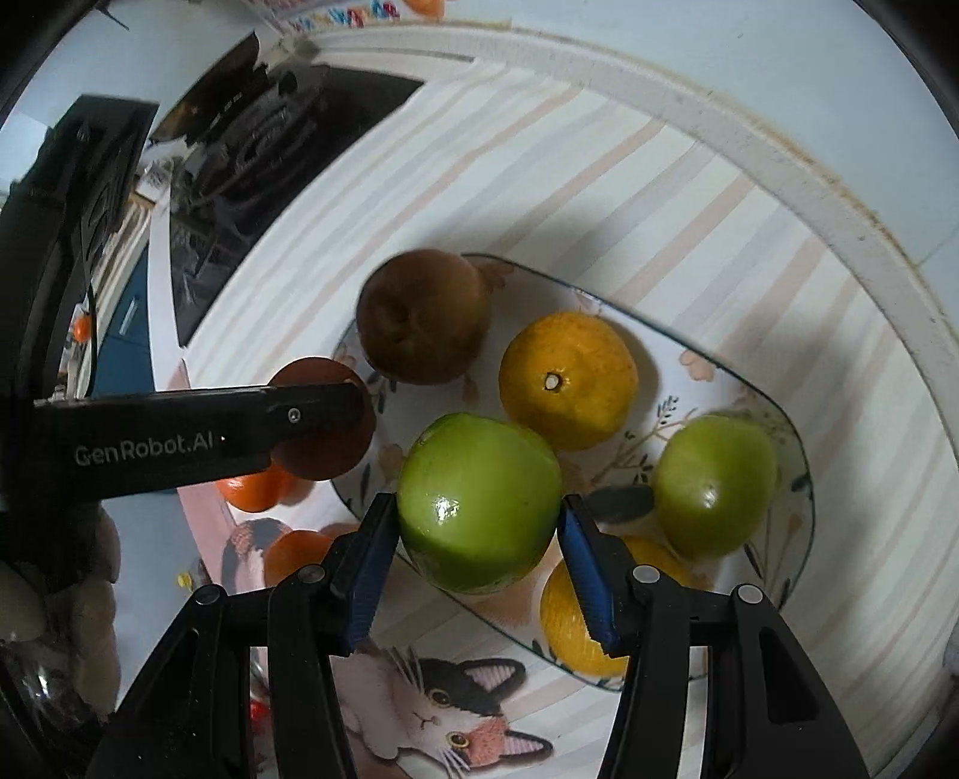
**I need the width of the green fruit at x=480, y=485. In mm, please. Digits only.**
48

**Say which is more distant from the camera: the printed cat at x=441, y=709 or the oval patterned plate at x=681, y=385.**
printed cat

